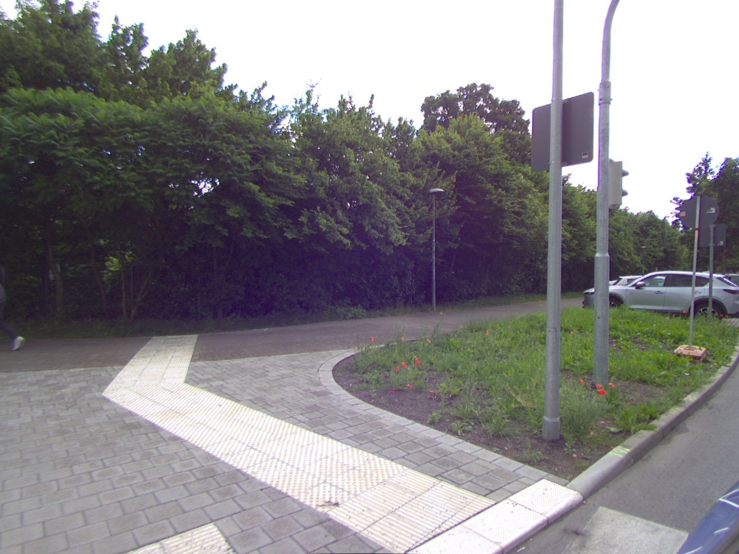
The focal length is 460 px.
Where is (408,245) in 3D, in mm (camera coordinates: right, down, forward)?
(1345, -1048, 15856)

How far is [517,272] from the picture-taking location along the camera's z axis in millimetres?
24223

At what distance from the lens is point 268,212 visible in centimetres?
1022

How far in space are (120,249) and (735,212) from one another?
36232 mm

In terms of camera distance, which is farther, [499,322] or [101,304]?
[101,304]

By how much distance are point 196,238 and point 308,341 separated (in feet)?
12.2

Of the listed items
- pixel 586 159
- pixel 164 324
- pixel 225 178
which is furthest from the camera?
pixel 164 324

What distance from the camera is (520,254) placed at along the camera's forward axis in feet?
77.1

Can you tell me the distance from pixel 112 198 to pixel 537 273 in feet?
72.7

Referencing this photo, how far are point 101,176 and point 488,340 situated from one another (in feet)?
26.5

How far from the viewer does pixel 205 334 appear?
31.7 feet

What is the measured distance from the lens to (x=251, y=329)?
10.4 m

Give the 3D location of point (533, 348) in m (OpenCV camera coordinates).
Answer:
(2.91, 1.23, 8.21)

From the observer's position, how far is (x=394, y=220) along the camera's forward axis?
14333mm

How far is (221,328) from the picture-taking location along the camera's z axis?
10.3m

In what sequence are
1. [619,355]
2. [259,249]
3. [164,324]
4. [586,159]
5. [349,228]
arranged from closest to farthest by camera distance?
[586,159] < [619,355] < [164,324] < [349,228] < [259,249]

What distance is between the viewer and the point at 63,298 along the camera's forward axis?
11.9 m

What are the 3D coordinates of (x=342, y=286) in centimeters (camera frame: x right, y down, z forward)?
(-82, 27, 1414)

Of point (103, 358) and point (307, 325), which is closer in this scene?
point (103, 358)

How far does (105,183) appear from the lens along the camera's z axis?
891 cm

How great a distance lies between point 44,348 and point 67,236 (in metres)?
4.96

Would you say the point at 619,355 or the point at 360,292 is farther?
the point at 360,292

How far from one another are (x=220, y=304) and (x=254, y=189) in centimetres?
322
